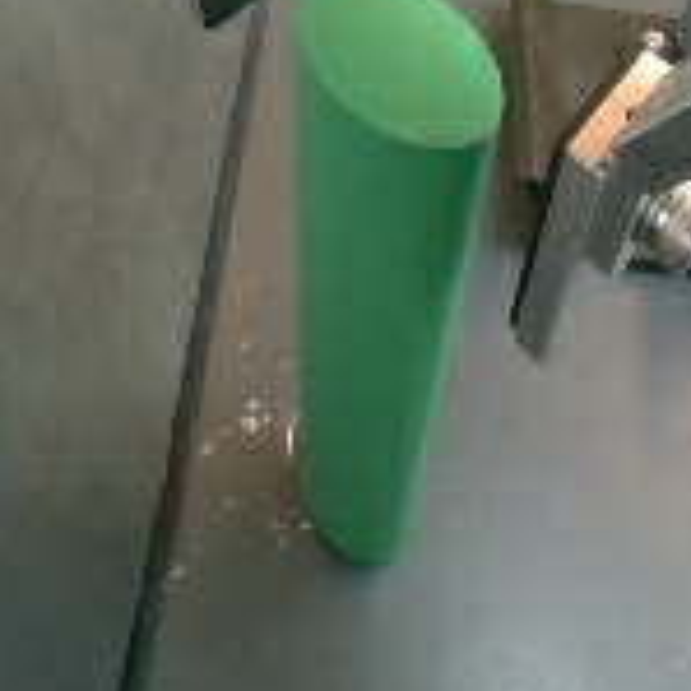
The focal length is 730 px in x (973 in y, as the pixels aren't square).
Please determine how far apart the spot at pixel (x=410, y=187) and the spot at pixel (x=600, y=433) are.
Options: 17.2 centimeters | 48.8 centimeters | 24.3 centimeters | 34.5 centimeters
17.2 centimeters
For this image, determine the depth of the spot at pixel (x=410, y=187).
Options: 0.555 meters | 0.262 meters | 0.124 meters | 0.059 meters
0.124 meters
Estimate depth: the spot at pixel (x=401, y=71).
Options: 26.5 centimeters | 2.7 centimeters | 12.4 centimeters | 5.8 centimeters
12.4 centimeters
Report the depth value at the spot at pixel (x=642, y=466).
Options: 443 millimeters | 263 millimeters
263 millimeters
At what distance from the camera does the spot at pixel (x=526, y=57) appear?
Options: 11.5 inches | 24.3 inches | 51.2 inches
11.5 inches
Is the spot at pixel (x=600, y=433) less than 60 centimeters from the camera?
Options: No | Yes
Yes
